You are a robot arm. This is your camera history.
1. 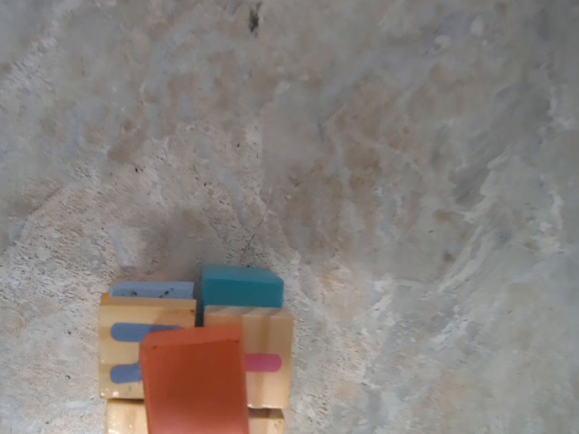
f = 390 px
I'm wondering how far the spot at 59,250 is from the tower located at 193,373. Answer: 8.5cm
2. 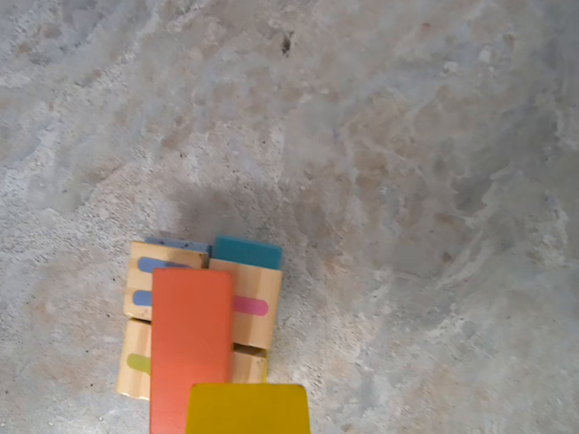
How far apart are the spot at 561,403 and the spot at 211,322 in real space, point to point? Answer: 18.0cm
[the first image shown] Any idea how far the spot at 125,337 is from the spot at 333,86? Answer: 12.4cm
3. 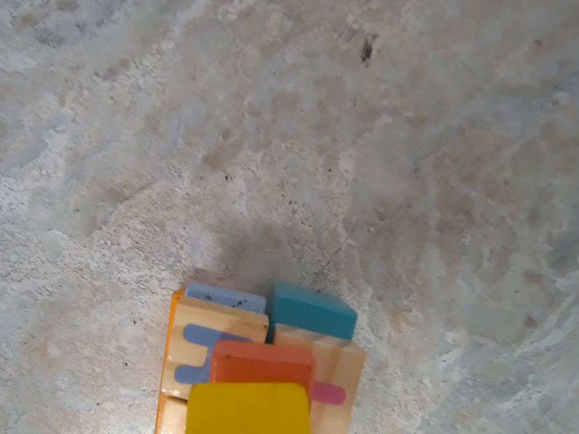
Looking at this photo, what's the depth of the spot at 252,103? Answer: 16.7cm
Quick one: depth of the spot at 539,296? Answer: 17.5cm
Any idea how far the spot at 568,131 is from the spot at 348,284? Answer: 10.3cm
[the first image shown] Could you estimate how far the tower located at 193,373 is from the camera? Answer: 10.6cm
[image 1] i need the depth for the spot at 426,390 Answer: 18.5cm
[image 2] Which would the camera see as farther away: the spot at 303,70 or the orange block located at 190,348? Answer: the spot at 303,70
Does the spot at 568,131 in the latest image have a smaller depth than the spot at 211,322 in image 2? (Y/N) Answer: N
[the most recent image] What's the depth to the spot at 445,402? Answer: 17.0cm
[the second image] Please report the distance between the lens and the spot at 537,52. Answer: 21.2cm
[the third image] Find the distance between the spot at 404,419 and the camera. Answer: 16.8cm
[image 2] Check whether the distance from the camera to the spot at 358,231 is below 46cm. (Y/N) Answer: Y
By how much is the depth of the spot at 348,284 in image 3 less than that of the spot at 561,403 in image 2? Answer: 3.0cm
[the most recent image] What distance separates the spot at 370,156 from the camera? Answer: 17.0cm
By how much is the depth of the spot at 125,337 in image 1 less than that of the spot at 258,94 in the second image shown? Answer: 9.0cm
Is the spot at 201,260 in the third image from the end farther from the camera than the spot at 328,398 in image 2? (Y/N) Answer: N
